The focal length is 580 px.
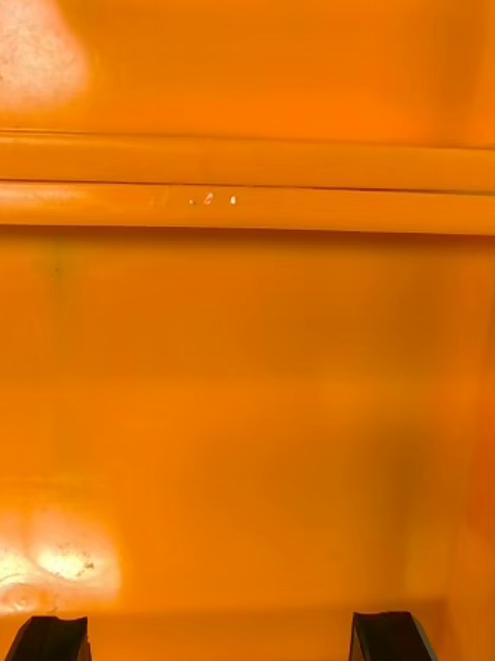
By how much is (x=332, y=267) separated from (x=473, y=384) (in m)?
0.10

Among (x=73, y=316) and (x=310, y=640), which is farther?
(x=310, y=640)

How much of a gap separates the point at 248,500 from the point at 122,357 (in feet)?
0.35

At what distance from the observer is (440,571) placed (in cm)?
34.8

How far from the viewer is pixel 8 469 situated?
0.982 ft

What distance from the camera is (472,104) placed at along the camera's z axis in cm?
28.2

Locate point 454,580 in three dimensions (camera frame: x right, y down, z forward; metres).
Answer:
(0.124, 0.150, 0.343)

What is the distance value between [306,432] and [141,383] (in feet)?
0.30

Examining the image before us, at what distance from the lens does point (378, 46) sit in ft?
0.89

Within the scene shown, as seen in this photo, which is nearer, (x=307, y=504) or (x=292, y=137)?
(x=292, y=137)

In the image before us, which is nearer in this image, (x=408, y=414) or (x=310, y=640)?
(x=408, y=414)

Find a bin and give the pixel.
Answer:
(242, 405)

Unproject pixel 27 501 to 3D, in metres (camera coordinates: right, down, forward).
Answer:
(-0.119, 0.093, 0.305)

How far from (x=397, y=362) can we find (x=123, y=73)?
0.634 feet

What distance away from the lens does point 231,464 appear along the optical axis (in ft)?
1.03

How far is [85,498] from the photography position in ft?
1.01

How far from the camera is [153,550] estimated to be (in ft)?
1.05

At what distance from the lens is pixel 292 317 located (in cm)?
29.6
